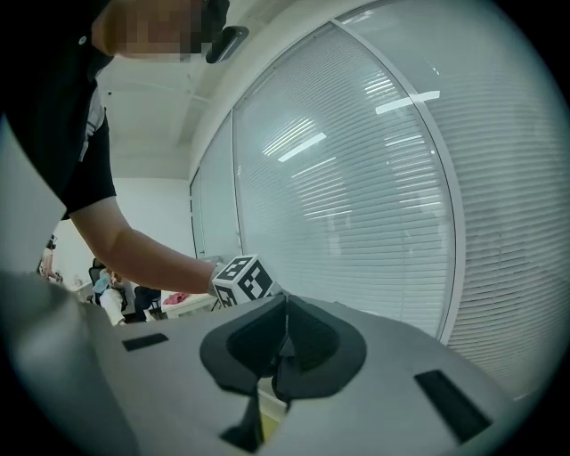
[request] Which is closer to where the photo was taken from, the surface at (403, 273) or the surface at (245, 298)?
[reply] surface at (245, 298)
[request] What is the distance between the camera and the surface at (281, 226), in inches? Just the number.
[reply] 26.8
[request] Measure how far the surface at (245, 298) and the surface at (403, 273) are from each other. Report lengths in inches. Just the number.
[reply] 17.9
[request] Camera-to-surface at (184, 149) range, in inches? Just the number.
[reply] 89.7
